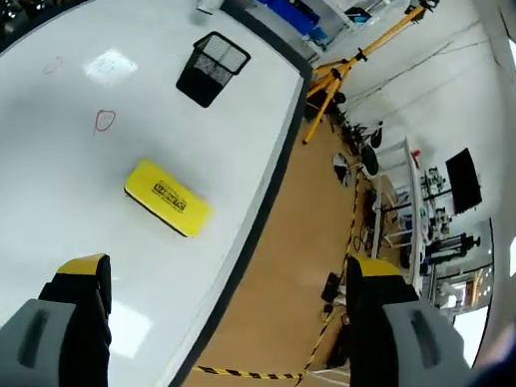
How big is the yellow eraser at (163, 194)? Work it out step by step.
Physical span: about 11.0 cm
Edges: (133, 172), (204, 226)
Span in pixels = sqrt((204 - 133)^2 + (226 - 172)^2) = 89 px
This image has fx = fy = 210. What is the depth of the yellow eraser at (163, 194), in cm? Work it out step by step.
Depth = focal length * physical span / span in pixels = 210 * 11.0 / 89 = 26.0 cm
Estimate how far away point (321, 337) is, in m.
1.21
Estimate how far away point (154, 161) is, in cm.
27.9
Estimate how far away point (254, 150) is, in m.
0.38
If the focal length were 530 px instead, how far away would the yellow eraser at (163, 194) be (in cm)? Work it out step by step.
Depth = focal length * physical span / span in pixels = 530 * 11.0 / 89 = 65.5 cm
